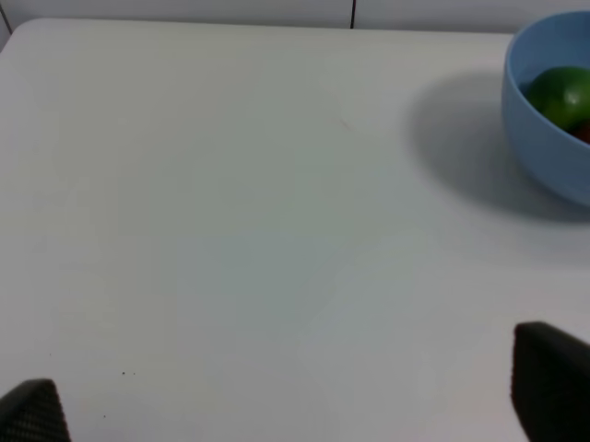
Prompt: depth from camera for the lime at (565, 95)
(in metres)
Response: 0.45 m

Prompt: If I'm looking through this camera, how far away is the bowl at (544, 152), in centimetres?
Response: 40 cm

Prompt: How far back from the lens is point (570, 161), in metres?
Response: 0.39 m

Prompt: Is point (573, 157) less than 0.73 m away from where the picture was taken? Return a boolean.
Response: true

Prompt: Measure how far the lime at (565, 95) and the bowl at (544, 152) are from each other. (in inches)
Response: 3 in

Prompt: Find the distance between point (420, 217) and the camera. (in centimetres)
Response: 45 cm

